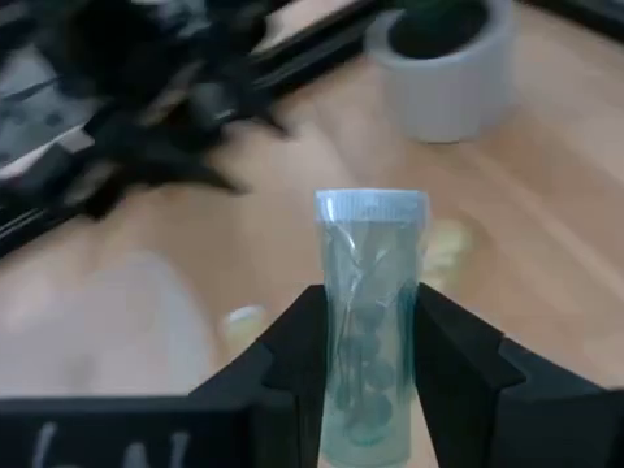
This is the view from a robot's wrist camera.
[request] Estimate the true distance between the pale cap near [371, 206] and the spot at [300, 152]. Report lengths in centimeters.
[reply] 29
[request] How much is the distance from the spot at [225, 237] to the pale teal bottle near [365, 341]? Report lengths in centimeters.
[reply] 27
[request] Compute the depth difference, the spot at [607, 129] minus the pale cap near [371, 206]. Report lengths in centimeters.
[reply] 18
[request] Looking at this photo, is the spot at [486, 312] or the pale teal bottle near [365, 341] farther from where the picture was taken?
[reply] spot at [486, 312]
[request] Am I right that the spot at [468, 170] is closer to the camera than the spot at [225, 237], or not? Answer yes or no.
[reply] Yes.
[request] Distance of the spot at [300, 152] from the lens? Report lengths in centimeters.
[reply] 38
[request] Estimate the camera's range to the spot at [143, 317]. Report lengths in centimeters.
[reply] 33
